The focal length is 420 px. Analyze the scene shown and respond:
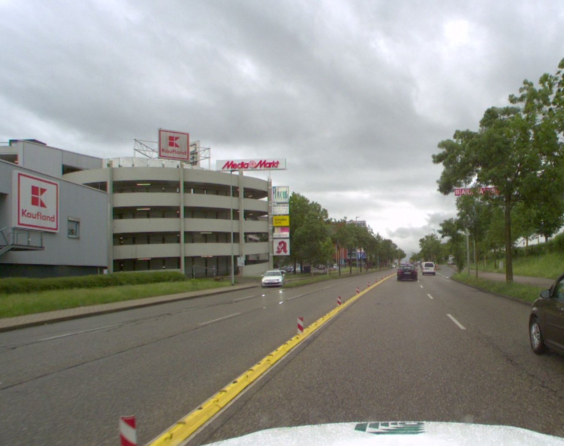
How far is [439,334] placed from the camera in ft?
27.7

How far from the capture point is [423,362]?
6026 mm

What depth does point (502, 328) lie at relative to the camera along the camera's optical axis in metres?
8.78

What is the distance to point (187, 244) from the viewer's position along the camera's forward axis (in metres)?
52.9

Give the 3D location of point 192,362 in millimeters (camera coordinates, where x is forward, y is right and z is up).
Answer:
(7393, -1380, -2285)

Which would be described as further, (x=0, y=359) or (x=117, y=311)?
(x=117, y=311)

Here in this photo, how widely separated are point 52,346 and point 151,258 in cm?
4185

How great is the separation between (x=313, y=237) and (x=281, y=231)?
19417mm

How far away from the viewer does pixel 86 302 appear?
2292 centimetres

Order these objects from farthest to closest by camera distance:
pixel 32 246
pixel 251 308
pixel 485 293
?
1. pixel 32 246
2. pixel 485 293
3. pixel 251 308

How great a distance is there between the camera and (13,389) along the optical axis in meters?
6.66

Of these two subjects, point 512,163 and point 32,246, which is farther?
point 32,246

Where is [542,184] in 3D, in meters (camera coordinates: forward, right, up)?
(19.94, 13.58, 2.12)

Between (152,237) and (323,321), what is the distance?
4809cm

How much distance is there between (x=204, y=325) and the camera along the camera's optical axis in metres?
12.2

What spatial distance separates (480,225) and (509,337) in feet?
76.0

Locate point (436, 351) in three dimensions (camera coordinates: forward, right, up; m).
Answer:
(6.68, 2.63, -2.16)

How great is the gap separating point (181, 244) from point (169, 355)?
44.8 metres

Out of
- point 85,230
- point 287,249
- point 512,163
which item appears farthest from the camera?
point 287,249

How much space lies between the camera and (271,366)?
652 centimetres

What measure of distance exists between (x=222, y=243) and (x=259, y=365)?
48867mm

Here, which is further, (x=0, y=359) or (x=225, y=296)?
(x=225, y=296)

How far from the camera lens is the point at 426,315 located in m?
11.6
